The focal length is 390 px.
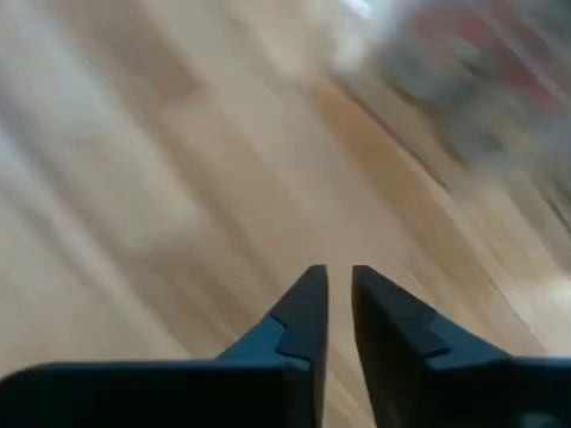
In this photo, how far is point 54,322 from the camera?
0.502 feet

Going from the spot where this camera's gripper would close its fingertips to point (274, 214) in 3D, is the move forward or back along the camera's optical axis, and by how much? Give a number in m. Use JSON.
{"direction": "forward", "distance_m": 0.089}

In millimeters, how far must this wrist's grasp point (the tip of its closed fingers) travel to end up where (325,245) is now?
95

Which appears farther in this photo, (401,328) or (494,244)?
(494,244)

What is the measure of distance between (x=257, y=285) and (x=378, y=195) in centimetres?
9.0

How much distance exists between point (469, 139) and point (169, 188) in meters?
0.204

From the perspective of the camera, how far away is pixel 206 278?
0.583ft

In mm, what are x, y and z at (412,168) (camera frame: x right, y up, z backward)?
(79, 29, -238)

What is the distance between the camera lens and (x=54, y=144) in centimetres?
16.8

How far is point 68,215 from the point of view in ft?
0.537

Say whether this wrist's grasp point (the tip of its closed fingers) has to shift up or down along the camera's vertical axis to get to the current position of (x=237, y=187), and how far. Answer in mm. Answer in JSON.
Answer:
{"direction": "up", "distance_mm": 32}

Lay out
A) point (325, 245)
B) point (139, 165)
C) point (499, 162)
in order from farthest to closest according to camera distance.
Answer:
1. point (499, 162)
2. point (325, 245)
3. point (139, 165)

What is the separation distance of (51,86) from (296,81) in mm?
121

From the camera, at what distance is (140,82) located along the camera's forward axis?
18.9cm

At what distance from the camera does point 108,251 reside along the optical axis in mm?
166

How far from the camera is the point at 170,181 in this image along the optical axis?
0.182 meters

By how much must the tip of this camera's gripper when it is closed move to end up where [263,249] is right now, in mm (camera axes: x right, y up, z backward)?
(-27, 1, -82)

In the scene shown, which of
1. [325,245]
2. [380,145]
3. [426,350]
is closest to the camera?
[426,350]

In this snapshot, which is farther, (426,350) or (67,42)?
(67,42)

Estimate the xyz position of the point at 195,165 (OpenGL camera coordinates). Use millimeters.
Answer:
(-43, 23, -189)

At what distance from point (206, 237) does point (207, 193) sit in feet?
0.070

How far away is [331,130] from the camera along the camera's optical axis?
0.729 ft

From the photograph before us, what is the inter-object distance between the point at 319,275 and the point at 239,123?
0.127 metres

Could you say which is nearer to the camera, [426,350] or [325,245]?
[426,350]

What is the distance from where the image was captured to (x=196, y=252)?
0.179 meters

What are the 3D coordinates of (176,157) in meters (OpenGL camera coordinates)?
(-0.051, 0.027, -0.186)

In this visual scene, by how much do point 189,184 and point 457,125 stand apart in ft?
0.618
